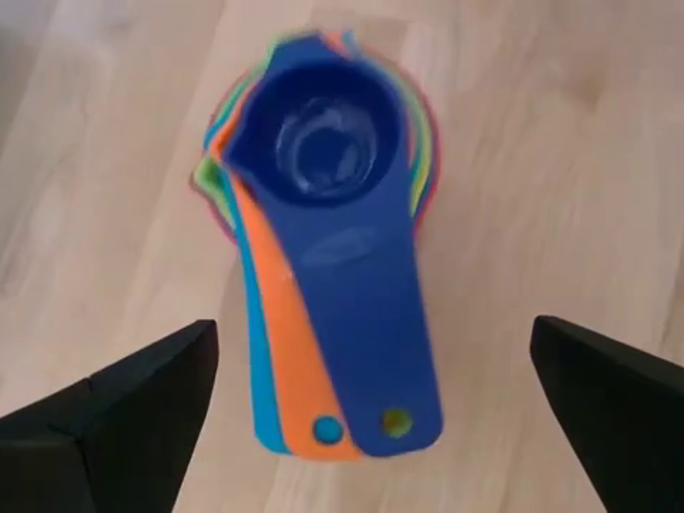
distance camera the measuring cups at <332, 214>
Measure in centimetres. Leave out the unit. 14.0
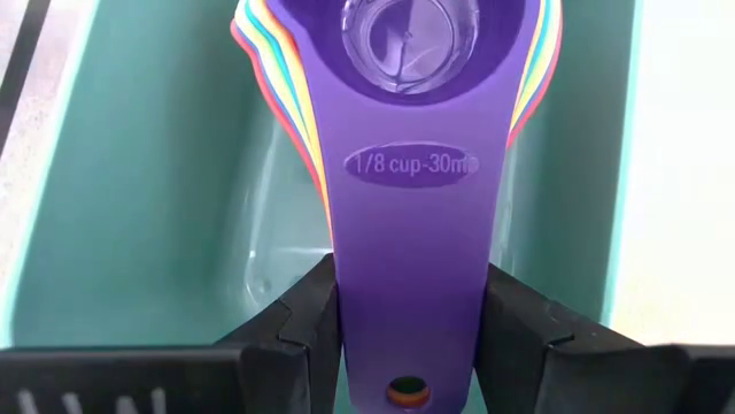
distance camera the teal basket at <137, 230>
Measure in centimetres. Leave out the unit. 11.1
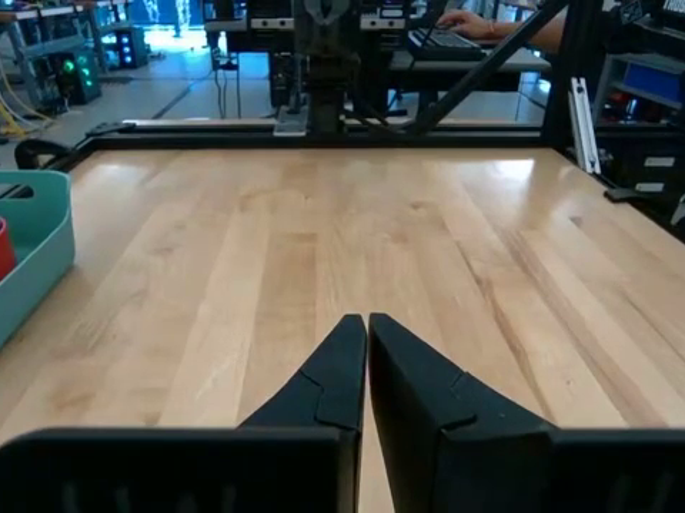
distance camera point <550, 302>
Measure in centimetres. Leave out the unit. 38.5
